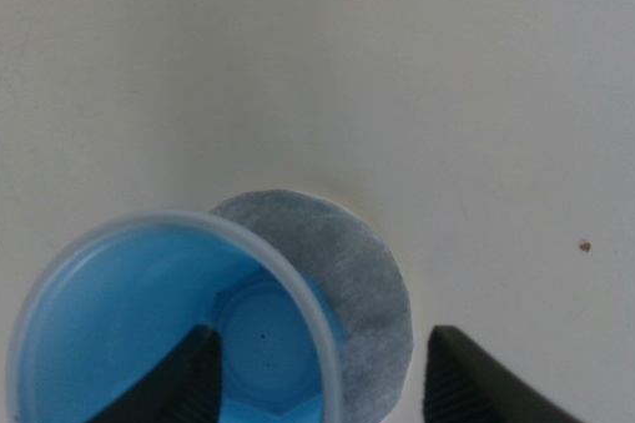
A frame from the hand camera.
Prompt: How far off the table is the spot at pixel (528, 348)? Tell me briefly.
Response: It's 0 millimeters up.

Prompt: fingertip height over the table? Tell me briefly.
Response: The drop is 66 millimeters.

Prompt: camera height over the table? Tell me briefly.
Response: The camera is at 186 millimeters.

